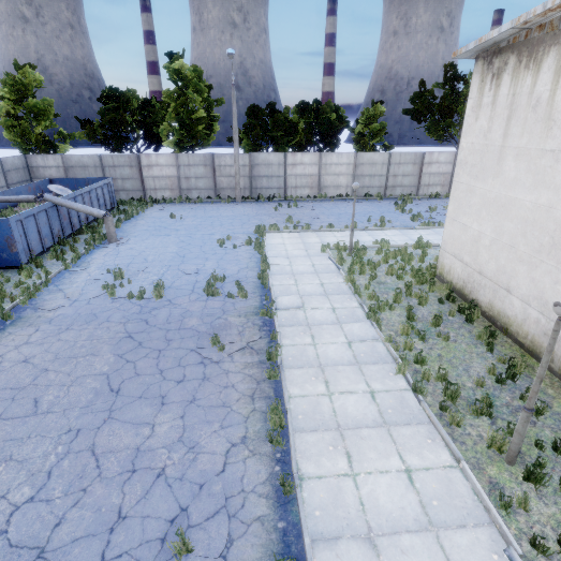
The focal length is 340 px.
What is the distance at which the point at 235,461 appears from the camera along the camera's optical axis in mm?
6669

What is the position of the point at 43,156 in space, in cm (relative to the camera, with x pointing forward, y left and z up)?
(2597, 1832, 966)

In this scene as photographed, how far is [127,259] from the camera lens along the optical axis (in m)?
16.1

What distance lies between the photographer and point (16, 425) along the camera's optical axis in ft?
24.3

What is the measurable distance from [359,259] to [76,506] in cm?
1330

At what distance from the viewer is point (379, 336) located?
10.3 meters

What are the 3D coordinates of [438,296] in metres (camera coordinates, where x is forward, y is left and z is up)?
(12.73, -5.81, -0.56)

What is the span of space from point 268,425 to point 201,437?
1.40 meters

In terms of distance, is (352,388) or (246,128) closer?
(352,388)

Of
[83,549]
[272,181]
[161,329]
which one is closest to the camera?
[83,549]

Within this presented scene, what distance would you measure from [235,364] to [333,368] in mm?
2567

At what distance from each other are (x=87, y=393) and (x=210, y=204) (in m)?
20.6

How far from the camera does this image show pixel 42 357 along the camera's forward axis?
373 inches

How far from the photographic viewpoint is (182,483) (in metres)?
6.29

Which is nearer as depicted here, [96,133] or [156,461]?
[156,461]

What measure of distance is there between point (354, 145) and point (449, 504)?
30.8 metres

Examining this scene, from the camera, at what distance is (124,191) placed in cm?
2756

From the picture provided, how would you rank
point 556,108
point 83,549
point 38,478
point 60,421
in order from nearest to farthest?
1. point 83,549
2. point 38,478
3. point 60,421
4. point 556,108

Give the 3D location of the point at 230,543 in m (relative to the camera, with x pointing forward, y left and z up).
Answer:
(5.44, 0.77, -3.98)

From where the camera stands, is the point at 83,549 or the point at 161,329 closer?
the point at 83,549

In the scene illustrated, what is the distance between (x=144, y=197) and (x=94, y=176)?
13.1 feet

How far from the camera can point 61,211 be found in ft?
59.2

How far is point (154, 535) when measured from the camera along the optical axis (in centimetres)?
553
